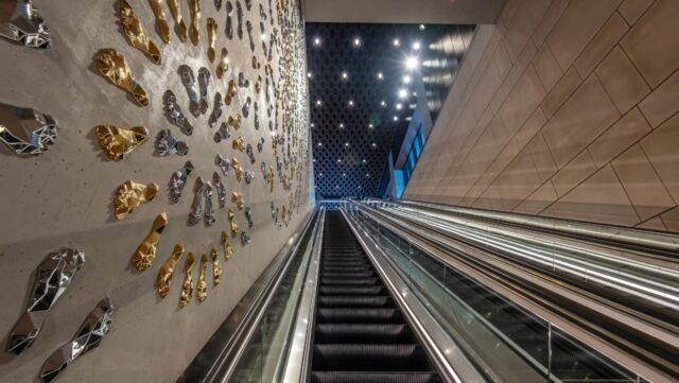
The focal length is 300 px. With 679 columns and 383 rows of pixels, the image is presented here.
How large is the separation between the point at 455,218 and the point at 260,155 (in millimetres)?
3432

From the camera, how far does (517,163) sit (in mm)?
5266

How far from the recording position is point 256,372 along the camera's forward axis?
1.45 meters

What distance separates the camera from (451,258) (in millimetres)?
2582

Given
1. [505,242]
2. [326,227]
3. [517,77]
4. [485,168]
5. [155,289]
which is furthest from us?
[326,227]

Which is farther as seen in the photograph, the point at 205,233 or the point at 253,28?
the point at 253,28

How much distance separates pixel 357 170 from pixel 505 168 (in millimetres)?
15297

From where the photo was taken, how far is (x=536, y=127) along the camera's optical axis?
4.78m

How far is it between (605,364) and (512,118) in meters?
5.21

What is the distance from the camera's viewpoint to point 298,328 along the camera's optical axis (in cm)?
221

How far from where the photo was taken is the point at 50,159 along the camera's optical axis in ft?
2.34

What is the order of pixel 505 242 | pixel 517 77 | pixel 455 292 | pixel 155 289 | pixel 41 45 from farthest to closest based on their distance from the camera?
pixel 517 77, pixel 505 242, pixel 455 292, pixel 155 289, pixel 41 45

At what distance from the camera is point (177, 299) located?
1.31 m

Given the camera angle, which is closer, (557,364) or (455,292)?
(557,364)

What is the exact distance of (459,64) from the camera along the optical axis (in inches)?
304

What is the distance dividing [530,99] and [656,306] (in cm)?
450

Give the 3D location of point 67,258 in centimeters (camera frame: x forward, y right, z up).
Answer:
(75, -67, -17)

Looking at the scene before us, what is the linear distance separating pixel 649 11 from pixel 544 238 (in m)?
2.52

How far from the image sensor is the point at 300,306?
252 cm

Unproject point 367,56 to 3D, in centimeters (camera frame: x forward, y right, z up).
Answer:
(1281, 119, 571)

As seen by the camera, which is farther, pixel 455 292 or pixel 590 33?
pixel 590 33

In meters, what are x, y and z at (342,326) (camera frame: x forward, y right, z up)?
(2.53, 0.02, -1.13)

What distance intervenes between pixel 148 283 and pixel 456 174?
8006 mm
